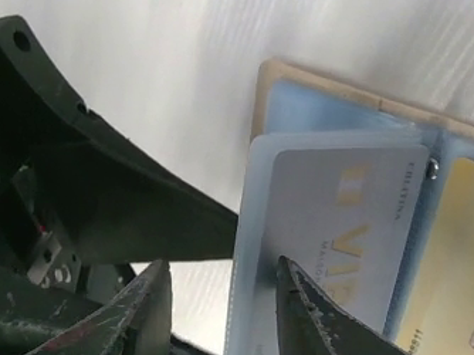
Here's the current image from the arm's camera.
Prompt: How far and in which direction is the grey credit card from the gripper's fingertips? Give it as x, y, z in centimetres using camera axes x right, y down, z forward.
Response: (2.8, -1.7, -0.1)

